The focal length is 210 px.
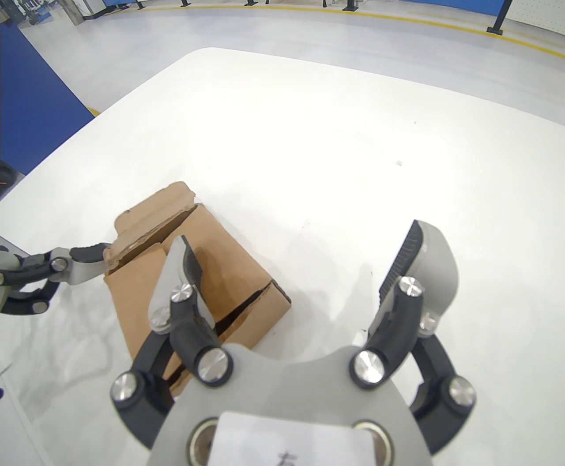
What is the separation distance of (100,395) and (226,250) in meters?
0.17

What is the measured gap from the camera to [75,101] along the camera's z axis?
0.92m

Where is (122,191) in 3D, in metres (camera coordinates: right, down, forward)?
(-0.222, -0.045, 0.270)

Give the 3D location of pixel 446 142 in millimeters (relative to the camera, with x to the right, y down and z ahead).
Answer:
(194, -102, 260)

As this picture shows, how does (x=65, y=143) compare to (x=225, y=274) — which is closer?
(x=225, y=274)

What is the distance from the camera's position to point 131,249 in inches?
5.63

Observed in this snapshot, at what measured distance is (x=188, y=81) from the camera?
40.0 cm

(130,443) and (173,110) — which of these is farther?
(173,110)

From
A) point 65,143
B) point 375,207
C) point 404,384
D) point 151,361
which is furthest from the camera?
point 65,143

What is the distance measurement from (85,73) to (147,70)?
103.3 cm

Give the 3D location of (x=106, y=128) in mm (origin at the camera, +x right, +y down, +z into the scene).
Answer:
(-324, -171, 351)

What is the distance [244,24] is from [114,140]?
3055mm

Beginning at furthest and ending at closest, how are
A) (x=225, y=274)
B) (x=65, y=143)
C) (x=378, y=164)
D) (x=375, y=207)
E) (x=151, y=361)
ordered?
(x=65, y=143), (x=378, y=164), (x=375, y=207), (x=225, y=274), (x=151, y=361)

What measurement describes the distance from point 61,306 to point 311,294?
258 mm

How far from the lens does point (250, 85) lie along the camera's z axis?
1.203 ft

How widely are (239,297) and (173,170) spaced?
0.24 m

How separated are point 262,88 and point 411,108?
0.24 meters

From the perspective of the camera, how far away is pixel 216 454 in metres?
0.04

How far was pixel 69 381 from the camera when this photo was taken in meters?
0.16

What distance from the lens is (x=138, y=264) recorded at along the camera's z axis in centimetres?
13.6

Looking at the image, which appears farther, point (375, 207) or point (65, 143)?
point (65, 143)

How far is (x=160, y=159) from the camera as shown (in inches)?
11.57

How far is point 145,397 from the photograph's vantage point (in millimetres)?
62
